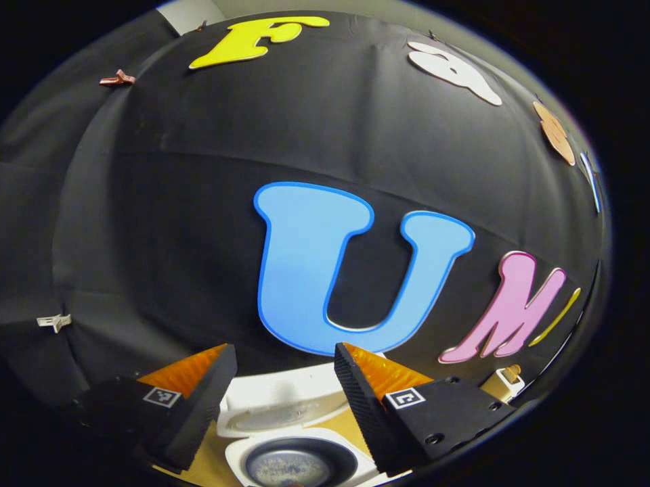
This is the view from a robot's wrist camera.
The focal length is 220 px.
* **more distant of the point at column 226, row 217 / the point at column 383, row 402:** the point at column 226, row 217
* **the point at column 437, row 354 depth (from camera):** 13.5 inches
* **the point at column 185, row 384 range from camera:** 2.6 inches
